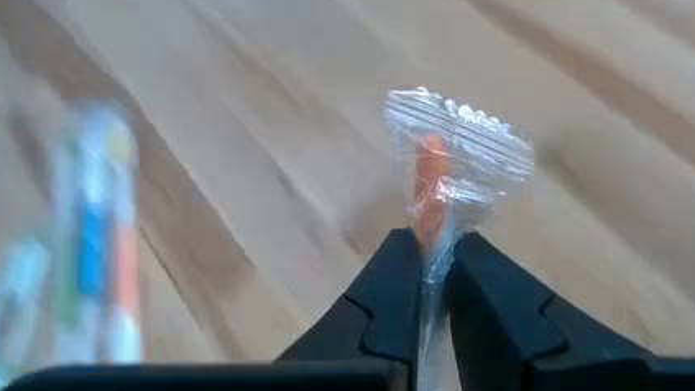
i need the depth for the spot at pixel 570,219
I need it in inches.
About 9.0 inches
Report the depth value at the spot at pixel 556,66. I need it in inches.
About 9.7 inches
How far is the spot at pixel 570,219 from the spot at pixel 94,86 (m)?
About 0.314 meters
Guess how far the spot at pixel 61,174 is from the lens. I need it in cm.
About 35.2 centimeters
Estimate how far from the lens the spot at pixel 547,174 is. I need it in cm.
About 23.7 centimeters
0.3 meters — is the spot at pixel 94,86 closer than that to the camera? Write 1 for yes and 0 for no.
0
